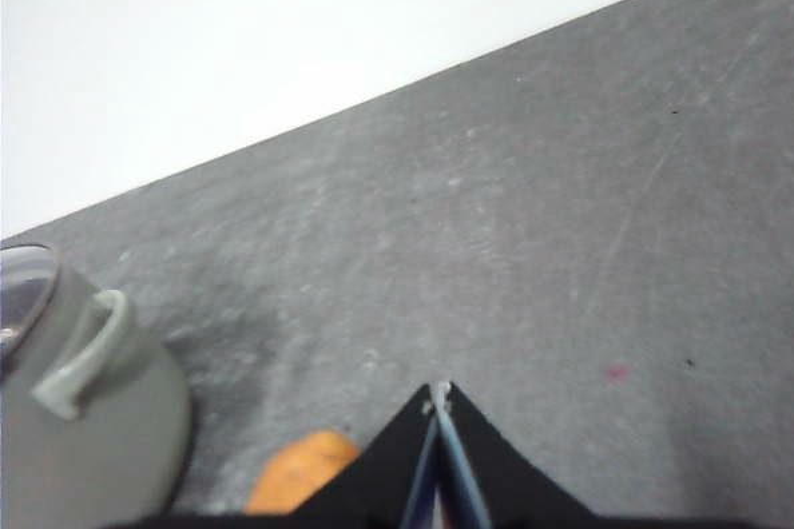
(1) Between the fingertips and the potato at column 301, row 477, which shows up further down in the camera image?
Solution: the potato at column 301, row 477
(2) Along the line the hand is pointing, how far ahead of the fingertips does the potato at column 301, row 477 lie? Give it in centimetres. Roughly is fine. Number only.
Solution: 10
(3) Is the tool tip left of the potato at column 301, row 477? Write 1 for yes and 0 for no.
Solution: 0
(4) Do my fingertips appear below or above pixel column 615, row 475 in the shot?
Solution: above
